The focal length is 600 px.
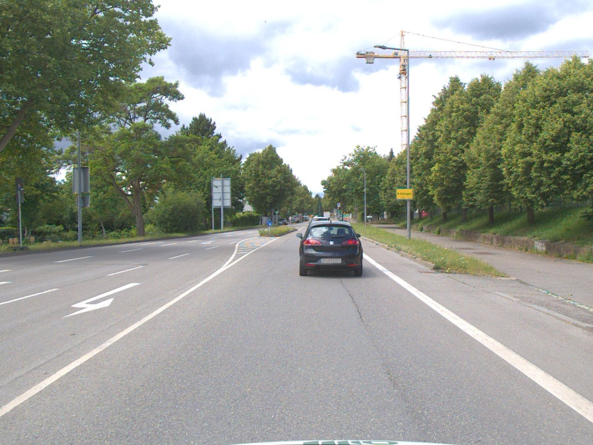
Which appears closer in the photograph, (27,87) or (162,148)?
(27,87)

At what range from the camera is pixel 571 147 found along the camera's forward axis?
25.5 metres

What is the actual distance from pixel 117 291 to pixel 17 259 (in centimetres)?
1191

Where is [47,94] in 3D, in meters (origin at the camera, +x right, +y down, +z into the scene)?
(-10.51, -5.17, 25.63)

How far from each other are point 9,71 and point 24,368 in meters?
18.8

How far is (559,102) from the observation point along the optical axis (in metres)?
25.6

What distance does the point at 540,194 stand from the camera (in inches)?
1012

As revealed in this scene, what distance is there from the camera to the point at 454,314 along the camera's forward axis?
9.76 metres

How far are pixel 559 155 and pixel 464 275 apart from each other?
10.7 metres

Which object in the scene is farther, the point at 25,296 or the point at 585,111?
the point at 585,111

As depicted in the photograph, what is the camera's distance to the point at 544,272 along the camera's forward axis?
62.8 ft

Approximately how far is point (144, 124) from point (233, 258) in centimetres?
2158

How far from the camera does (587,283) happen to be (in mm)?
16283

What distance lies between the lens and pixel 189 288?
13250 mm

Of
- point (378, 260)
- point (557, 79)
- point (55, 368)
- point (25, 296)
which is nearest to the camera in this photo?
point (55, 368)

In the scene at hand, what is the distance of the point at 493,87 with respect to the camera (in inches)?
1737

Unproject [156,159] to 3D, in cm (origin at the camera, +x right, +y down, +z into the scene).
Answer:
(-957, -412, 4143)

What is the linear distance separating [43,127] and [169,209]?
77.6 feet

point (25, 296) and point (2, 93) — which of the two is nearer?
point (25, 296)

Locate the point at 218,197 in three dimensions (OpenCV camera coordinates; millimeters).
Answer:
(-9747, -2960, 75054)

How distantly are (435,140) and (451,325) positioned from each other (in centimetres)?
4717

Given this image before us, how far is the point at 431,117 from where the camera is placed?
5352 centimetres

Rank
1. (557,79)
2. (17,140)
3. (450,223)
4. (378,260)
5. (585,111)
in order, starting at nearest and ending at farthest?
1. (378,260)
2. (585,111)
3. (557,79)
4. (17,140)
5. (450,223)
